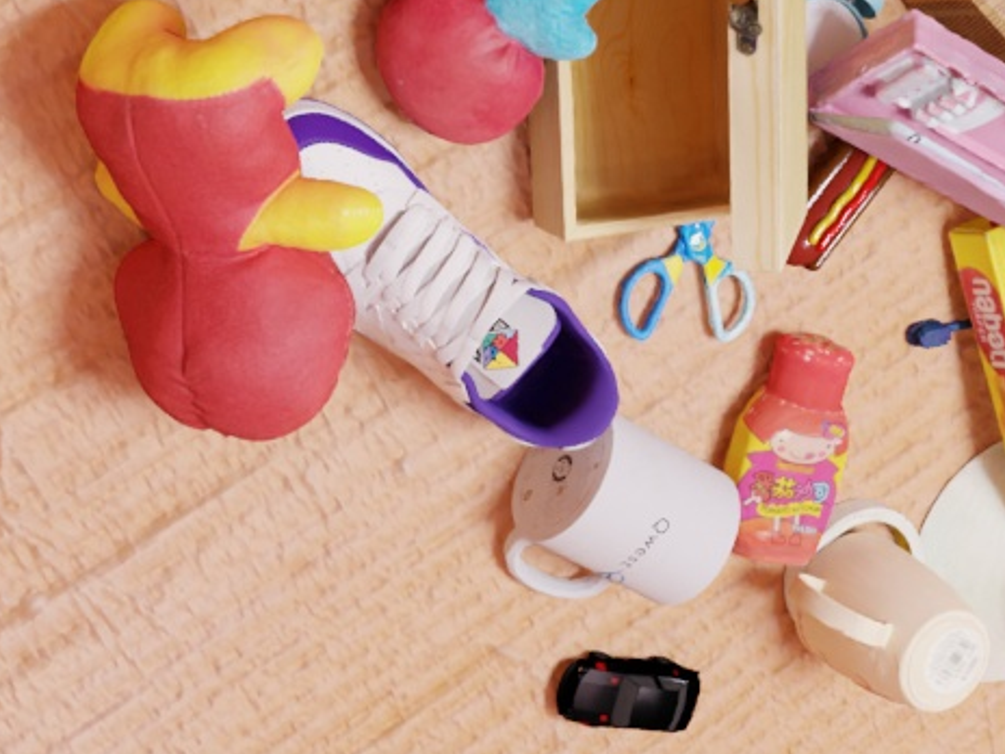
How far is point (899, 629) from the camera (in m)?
1.133
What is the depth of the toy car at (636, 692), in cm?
116.8
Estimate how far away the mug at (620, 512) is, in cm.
111.2
